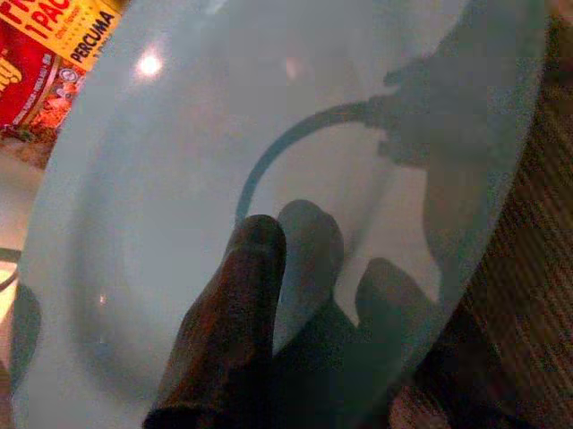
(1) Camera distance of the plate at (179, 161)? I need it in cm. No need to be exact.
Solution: 17
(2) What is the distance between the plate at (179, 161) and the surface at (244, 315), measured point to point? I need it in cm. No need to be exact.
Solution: 12
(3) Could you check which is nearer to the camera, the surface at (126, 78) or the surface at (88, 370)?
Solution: surface at (88, 370)
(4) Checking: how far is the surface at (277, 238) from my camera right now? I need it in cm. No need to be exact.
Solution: 9
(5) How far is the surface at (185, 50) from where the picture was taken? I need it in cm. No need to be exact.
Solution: 18
